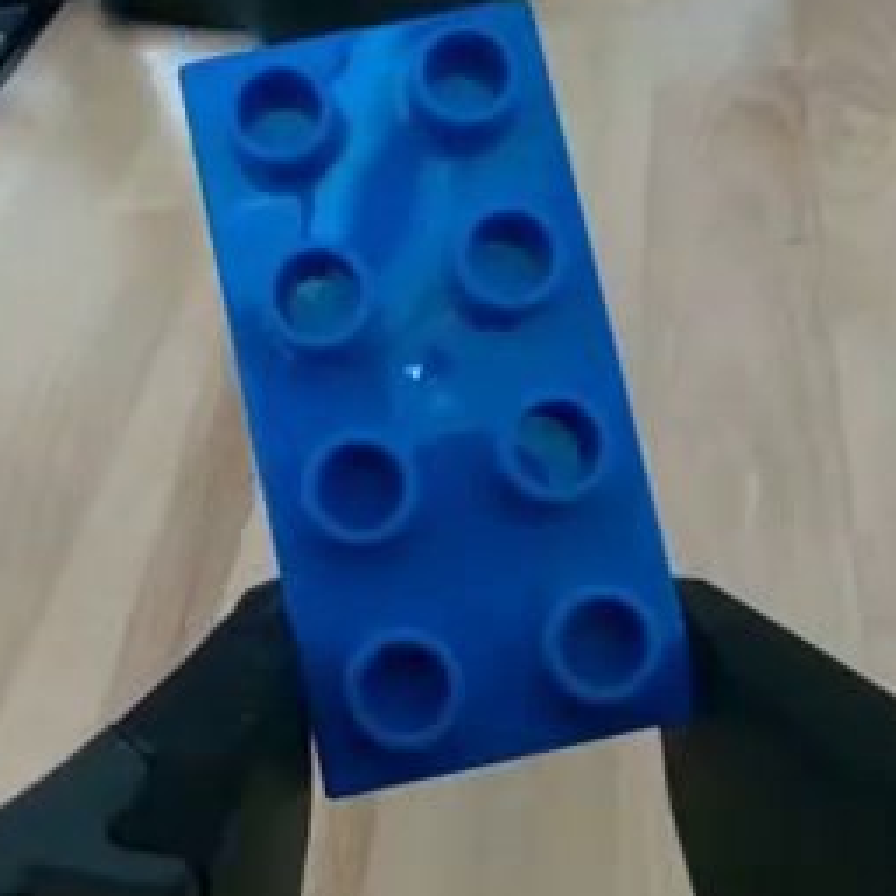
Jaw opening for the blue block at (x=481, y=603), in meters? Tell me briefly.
The blue block at (x=481, y=603) has a width of 0.031 meters.
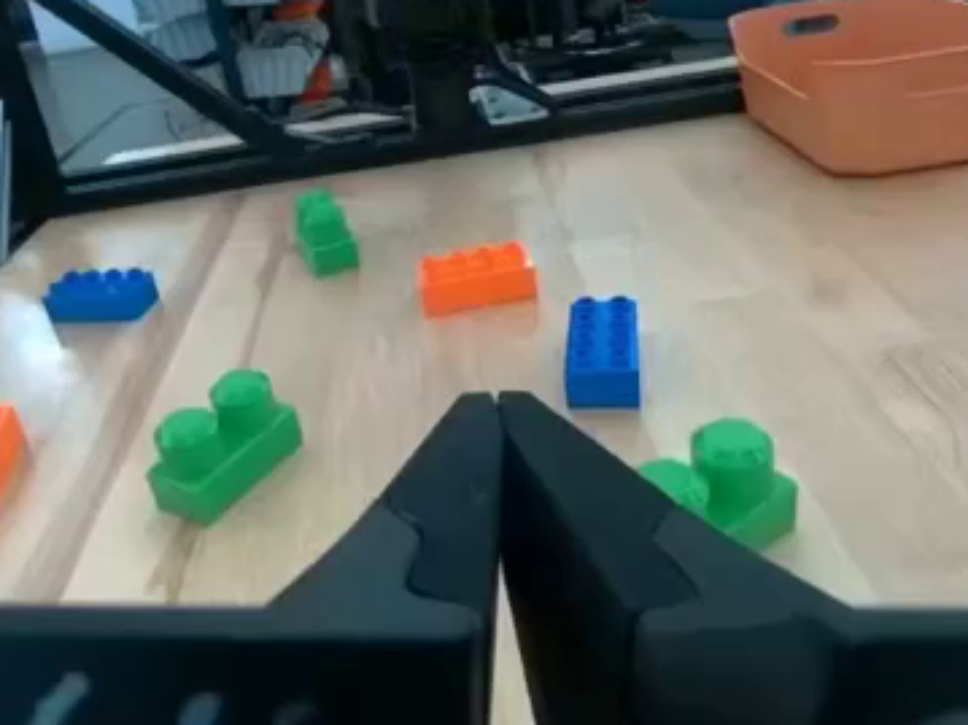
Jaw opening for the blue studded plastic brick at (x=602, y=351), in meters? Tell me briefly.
The blue studded plastic brick at (x=602, y=351) has a width of 0.030 meters.
